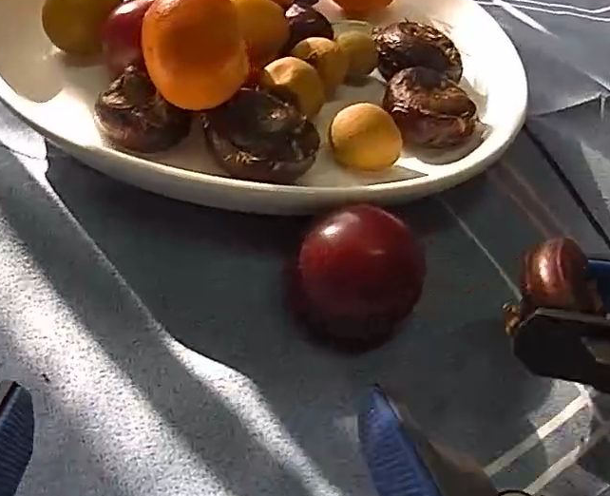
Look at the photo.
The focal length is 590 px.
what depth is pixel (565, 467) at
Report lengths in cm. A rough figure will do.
Roughly 17 cm.
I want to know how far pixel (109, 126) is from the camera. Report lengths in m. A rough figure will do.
Somewhere near 0.20 m.
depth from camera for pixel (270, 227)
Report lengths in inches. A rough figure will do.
Close to 8 in.
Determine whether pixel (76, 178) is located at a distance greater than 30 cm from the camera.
nope
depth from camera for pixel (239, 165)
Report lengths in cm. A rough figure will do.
I'd say 19 cm.
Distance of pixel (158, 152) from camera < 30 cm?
yep
